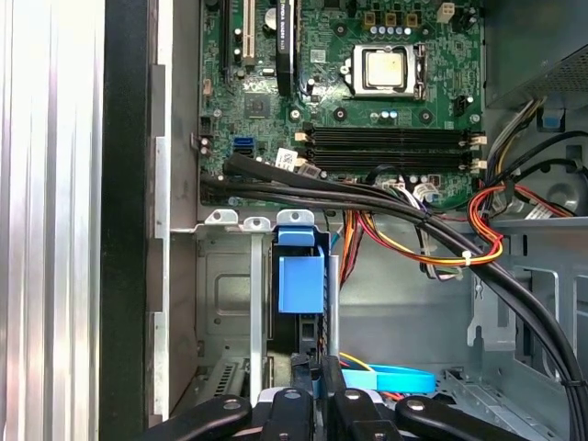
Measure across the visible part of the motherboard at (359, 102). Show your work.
Physical size ≈ 24.8 cm
Opposite edges: (200, 102), (482, 102)
Apparent size = 482 - 200 = 282 px
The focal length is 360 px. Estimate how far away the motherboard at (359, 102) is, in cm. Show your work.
Distance = focal length × physical size / apparent size = 360 × 24.8 / 282 = 31.7 cm
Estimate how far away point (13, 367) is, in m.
0.32
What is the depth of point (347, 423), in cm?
9.7
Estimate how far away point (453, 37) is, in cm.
32.0
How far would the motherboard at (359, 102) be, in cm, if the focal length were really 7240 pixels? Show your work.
Distance = focal length × physical size / apparent size = 7240 × 24.8 / 282 = 636.7 cm
